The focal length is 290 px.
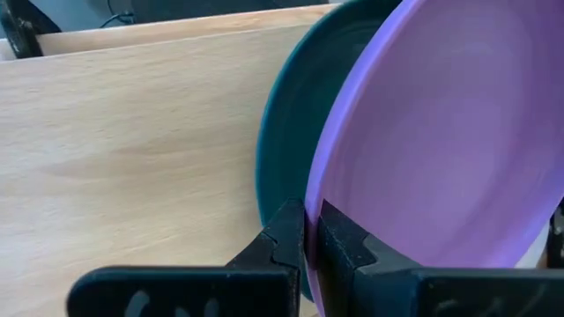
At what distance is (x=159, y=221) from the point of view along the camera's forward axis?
156mm

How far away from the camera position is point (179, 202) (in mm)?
158

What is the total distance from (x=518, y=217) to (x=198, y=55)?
0.215m

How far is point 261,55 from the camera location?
0.542 feet

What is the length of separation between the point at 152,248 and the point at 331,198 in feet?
0.354

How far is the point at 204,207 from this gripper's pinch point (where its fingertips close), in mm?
78

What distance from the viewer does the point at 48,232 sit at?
0.448 ft

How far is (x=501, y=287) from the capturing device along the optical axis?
36mm

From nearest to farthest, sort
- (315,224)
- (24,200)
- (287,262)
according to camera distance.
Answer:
(287,262) → (315,224) → (24,200)

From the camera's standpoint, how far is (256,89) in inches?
6.55

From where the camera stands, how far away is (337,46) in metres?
0.163

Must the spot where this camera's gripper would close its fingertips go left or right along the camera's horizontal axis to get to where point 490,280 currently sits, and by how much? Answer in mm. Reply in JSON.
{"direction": "right", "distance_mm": 16}

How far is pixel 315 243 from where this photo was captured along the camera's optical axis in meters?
0.088

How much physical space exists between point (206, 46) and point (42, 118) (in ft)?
0.278

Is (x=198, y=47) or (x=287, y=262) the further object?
(x=198, y=47)

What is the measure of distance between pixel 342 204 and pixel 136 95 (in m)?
0.115

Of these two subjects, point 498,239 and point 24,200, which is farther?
point 498,239

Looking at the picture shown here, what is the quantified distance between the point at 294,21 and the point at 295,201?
187 mm

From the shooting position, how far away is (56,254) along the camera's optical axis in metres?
0.139

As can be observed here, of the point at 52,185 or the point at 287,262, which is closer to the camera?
the point at 287,262

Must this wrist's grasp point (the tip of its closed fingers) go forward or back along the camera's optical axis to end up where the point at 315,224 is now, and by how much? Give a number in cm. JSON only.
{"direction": "back", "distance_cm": 2.2}

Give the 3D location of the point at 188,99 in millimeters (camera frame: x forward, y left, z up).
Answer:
(154, 52, 33)

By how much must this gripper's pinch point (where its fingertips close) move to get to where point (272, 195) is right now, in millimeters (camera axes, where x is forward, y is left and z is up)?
(50, 16, 0)

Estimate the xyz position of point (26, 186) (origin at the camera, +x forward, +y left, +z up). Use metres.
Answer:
(0.131, 0.119, -0.012)

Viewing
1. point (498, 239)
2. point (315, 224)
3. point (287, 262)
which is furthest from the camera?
point (498, 239)

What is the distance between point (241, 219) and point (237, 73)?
8.6 centimetres

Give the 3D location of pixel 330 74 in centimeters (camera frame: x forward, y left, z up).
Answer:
(16.8, -2.8, 5.1)
